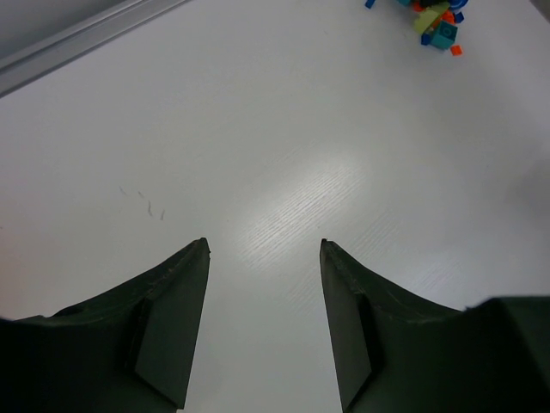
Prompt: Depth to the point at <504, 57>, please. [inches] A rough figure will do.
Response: 22

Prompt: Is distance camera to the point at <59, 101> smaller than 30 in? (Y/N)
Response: Y

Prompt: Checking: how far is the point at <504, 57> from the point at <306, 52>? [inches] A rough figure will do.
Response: 14

